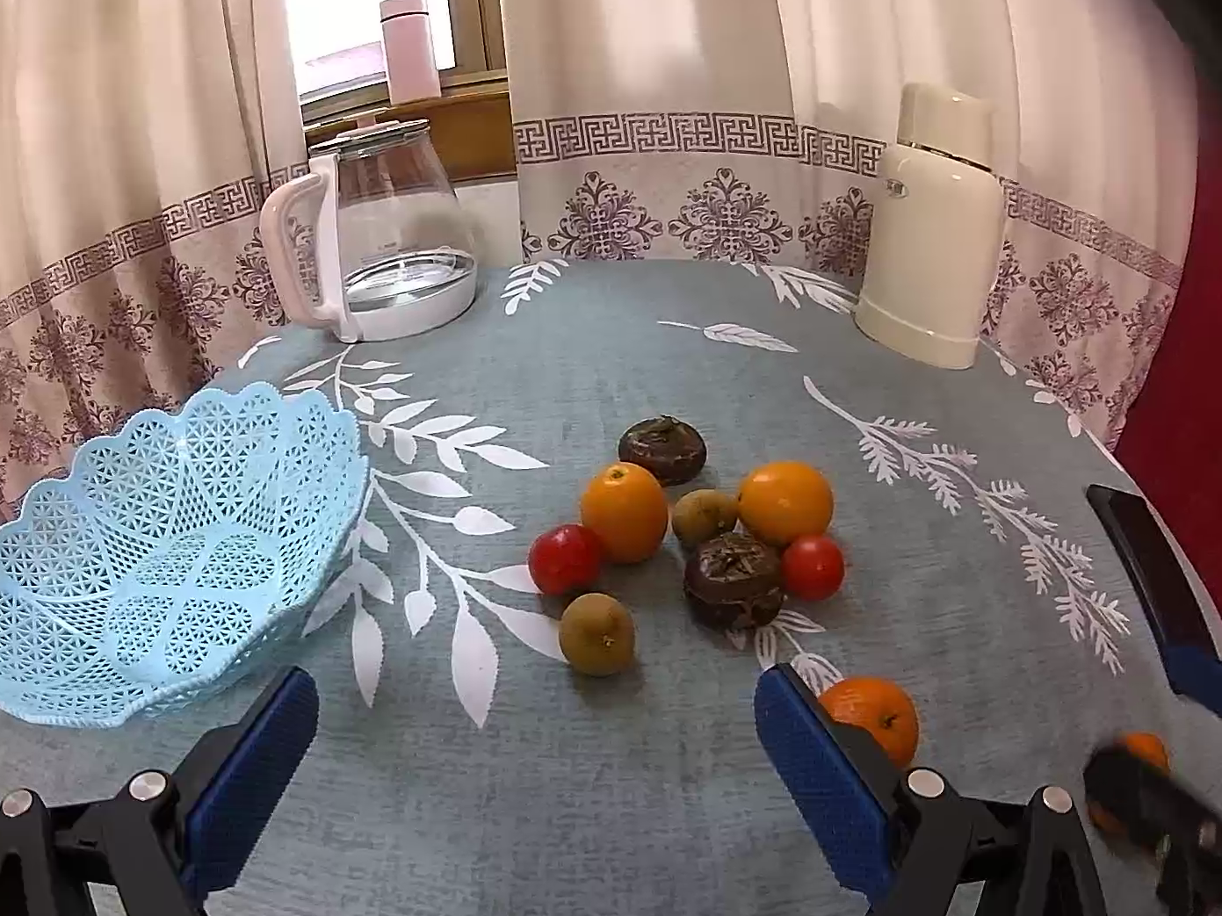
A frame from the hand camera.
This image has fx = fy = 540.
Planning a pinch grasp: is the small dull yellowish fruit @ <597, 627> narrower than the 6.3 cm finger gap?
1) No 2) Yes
2
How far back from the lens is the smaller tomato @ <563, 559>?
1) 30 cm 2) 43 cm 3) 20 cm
3
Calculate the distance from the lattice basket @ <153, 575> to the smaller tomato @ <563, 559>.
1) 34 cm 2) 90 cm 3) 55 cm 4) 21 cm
4
